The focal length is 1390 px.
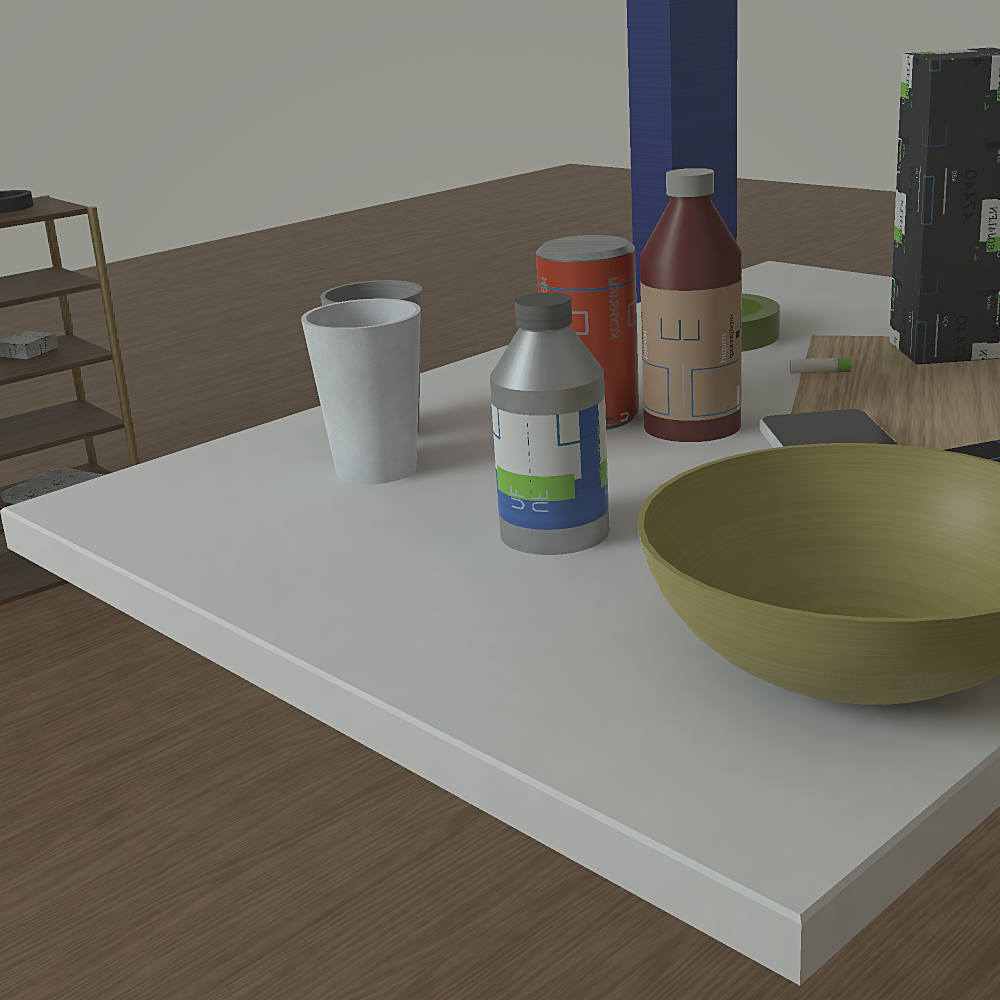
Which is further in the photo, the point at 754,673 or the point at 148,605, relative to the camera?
the point at 148,605

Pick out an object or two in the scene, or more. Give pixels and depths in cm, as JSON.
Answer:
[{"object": "cup", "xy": [368, 385], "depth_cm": 84.3}, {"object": "bowl", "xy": [837, 561], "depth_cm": 69.1}]

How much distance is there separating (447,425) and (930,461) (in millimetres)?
384

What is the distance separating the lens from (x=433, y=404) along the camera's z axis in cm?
102.0

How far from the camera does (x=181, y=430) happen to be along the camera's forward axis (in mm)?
3433

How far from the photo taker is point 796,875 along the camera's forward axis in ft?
1.609

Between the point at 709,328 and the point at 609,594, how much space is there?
248 millimetres

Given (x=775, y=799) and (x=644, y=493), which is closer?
(x=775, y=799)

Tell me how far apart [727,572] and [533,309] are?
171mm

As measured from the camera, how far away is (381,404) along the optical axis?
851 millimetres

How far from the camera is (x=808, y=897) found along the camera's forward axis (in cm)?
47.9

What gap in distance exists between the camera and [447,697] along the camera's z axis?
62.1 cm

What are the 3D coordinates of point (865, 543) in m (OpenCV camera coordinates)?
(0.182, 0.022, 0.692)

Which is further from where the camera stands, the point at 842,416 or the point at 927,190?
the point at 927,190

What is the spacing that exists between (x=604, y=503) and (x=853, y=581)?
0.484 feet

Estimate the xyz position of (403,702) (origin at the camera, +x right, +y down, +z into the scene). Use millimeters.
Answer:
(-43, 90, 620)

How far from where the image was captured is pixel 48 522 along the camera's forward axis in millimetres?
848

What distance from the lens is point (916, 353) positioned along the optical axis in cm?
103.4
